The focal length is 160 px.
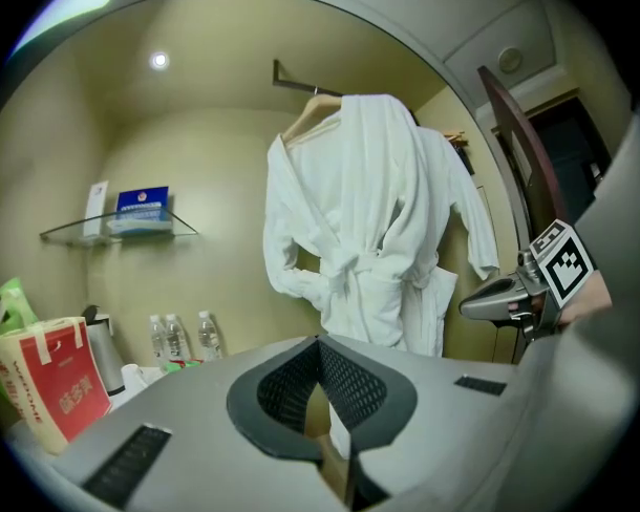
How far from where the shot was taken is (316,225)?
0.35 m

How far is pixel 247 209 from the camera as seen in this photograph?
562mm

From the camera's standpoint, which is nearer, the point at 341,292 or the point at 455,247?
the point at 341,292

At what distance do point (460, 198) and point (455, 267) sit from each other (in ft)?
1.38

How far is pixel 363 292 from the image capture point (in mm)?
291

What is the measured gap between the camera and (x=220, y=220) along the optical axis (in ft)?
1.71

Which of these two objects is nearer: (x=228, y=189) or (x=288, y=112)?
(x=228, y=189)

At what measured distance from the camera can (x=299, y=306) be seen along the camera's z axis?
1.964 ft

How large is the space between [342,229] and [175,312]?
615 mm

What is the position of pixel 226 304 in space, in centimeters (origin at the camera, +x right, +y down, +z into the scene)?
(-33.1, 17.3, 49.8)

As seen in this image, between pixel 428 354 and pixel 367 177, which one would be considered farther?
pixel 428 354

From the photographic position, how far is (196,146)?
19.49 inches

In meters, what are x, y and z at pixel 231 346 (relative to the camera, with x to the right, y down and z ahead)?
(-0.320, 0.330, 0.483)

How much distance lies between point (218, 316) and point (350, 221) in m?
0.53

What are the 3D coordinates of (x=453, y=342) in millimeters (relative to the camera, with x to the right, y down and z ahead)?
(731, 472, 652)

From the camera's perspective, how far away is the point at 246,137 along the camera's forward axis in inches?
22.94

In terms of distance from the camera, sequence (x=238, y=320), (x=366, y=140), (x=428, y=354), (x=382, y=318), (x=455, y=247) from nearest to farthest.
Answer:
(x=382, y=318)
(x=366, y=140)
(x=428, y=354)
(x=238, y=320)
(x=455, y=247)

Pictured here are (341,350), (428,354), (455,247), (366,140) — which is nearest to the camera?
(341,350)

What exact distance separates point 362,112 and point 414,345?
2.320 ft

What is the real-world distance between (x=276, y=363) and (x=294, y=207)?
0.36 meters

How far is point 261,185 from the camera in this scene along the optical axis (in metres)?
0.59

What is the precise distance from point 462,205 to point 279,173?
0.59 m

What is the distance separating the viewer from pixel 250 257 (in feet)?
1.80
